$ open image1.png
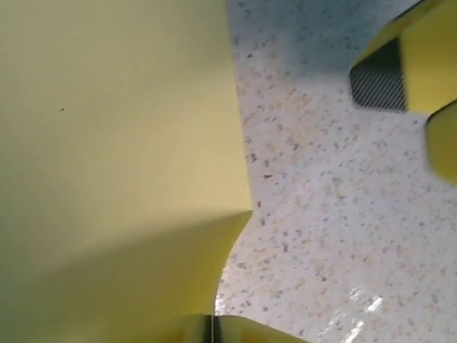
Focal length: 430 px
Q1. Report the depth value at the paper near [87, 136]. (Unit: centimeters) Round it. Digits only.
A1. 13

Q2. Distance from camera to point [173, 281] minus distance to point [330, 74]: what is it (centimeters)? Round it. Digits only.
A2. -6

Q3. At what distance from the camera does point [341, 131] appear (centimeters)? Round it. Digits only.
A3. 20

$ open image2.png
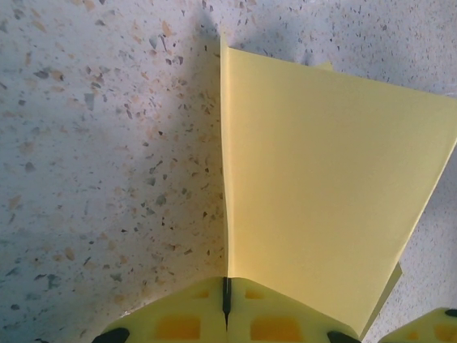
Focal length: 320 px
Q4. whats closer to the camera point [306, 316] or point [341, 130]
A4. point [306, 316]

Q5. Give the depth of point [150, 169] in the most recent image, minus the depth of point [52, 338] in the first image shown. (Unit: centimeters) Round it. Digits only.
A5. -2

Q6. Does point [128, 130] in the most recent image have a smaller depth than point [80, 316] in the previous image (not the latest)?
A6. Yep

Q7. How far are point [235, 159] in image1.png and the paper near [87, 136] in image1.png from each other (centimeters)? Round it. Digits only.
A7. 6

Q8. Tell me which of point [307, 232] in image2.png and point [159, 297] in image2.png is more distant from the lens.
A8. point [307, 232] in image2.png

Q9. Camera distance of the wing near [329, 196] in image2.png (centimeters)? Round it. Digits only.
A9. 13

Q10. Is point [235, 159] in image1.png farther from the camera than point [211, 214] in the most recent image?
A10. Yep

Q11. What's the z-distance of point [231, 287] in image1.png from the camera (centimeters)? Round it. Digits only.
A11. 16

